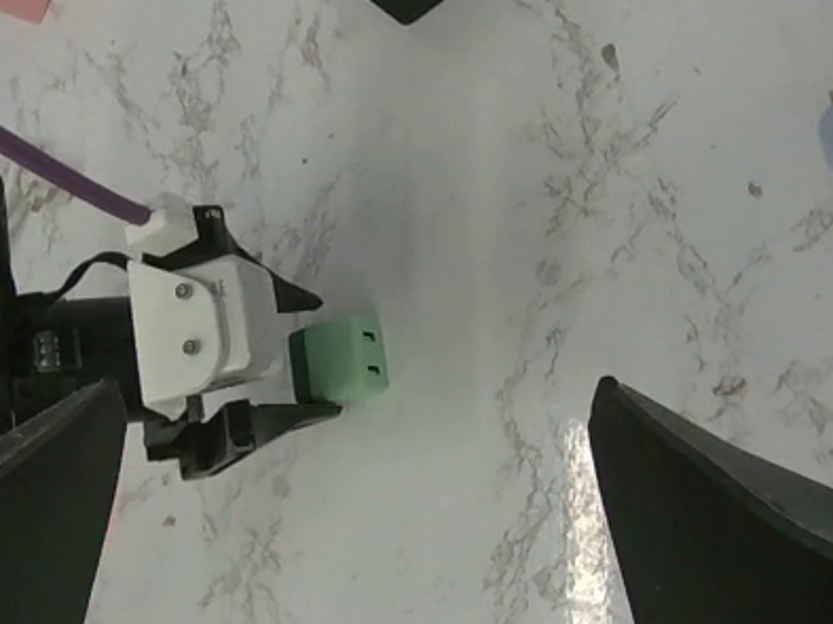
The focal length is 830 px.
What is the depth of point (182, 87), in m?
0.563
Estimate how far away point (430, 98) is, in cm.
44.6
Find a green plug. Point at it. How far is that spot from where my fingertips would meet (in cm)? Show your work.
Where the fingertips would meet: pixel (355, 403), depth ≈ 14.9 cm
Green plug: pixel (339, 360), depth ≈ 42.4 cm
Ahead = object depth − fingertip depth = 42.4 − 14.9 = 27.5 cm
Right of the fingertips ≈ -1.2 cm
Down from the fingertips ≈ 1.7 cm
Distance = √(ahead² + right² + down²) = √(27.5² + (-1.2)² + 1.7²) = 27.6 cm
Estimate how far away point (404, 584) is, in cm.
41.4
